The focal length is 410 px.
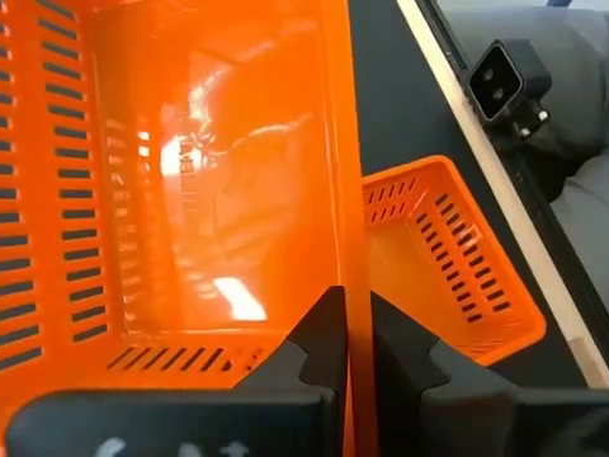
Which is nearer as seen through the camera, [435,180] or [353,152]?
[353,152]

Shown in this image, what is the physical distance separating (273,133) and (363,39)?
0.237 meters

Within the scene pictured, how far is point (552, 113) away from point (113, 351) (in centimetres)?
64.0

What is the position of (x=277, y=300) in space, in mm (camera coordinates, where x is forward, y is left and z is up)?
(157, 10, -27)

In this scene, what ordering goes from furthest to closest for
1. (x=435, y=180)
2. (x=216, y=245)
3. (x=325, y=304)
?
(x=435, y=180), (x=216, y=245), (x=325, y=304)

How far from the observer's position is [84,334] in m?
0.150

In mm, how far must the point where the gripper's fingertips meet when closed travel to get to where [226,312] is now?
69

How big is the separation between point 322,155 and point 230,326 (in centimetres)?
7.5

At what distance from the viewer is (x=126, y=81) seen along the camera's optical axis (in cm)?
16.7

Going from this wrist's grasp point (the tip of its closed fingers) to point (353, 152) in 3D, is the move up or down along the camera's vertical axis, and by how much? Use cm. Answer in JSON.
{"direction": "up", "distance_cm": 3.5}

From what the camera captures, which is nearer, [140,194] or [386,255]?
[140,194]

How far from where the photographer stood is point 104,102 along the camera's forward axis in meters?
0.168

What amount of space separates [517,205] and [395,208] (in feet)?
0.357

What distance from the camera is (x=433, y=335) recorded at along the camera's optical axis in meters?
0.075

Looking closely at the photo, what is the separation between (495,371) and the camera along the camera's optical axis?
0.829 feet

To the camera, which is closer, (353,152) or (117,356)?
(353,152)

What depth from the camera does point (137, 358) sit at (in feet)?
0.493

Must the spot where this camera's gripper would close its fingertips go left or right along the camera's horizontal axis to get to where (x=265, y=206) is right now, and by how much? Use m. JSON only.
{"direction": "left", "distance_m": 0.027}

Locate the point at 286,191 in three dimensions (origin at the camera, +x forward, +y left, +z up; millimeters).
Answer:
(156, 7, 14)

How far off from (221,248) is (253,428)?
130mm

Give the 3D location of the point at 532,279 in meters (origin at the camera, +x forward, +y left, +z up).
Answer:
(0.279, -0.158, -0.036)

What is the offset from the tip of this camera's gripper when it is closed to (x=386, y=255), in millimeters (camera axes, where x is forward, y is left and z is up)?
(163, -42, 2)

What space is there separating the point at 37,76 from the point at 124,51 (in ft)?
0.114

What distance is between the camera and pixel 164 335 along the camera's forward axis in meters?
0.163

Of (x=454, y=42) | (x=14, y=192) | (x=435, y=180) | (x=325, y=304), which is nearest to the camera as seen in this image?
(x=325, y=304)

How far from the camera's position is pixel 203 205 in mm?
163

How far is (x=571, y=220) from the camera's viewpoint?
0.489m
